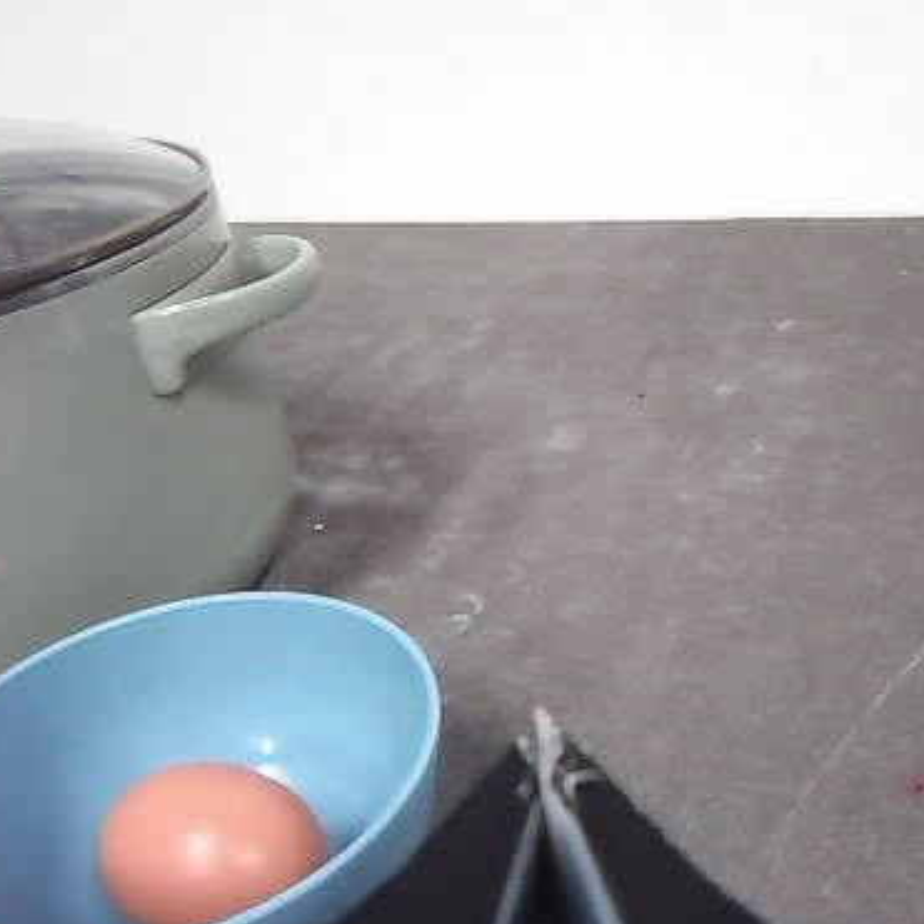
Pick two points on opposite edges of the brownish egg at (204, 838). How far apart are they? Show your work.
Real span: about 4.7 cm
Endpoints: (105, 888), (293, 794)
Span in pixels = sqrt((293 - 105)^2 + (888 - 794)^2) = 210 px
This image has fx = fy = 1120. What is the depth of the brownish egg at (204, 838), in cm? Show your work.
Depth = focal length * real span / span in pixels = 1120 * 4.7 / 210 = 25.1 cm
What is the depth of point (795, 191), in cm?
73.7
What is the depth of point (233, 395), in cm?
35.2
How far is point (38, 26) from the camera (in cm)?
80.9
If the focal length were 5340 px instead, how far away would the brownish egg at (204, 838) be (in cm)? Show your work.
Depth = focal length * real span / span in pixels = 5340 * 4.7 / 210 = 119.5 cm
